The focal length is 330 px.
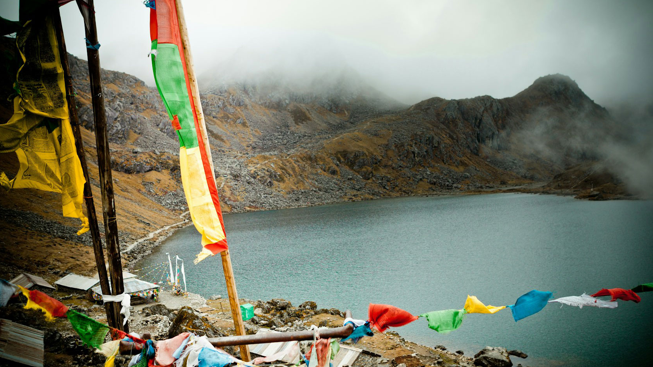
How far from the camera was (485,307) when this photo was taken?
5.75 metres

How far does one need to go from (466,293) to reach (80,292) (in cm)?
2834

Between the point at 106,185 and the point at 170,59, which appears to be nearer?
the point at 170,59

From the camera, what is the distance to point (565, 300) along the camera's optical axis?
708 cm

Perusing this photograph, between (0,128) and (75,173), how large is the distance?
1.25m

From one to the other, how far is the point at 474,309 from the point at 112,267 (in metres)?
7.26

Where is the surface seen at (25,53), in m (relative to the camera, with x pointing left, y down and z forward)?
(5.12, -2.21, 5.64)

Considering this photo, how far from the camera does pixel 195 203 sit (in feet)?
17.3

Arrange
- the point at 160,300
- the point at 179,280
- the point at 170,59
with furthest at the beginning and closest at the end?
the point at 179,280 → the point at 160,300 → the point at 170,59

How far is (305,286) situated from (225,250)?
27138 millimetres

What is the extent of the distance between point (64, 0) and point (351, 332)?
729 centimetres

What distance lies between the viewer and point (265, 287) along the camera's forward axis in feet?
105

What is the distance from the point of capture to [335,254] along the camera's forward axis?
43984mm

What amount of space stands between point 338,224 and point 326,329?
6761 centimetres

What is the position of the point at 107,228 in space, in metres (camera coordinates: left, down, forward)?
(4.51, 0.93, 6.81)

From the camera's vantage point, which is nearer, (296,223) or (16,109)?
(16,109)

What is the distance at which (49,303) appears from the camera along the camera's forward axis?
534cm

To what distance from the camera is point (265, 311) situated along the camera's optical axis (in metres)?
23.0

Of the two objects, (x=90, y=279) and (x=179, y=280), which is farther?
(x=179, y=280)

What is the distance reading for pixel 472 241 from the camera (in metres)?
46.5

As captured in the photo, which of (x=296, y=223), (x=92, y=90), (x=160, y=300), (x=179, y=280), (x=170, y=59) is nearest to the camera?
(x=170, y=59)

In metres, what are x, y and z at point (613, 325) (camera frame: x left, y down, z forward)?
(-17.60, 8.72, 20.11)

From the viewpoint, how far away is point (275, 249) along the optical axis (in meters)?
49.3
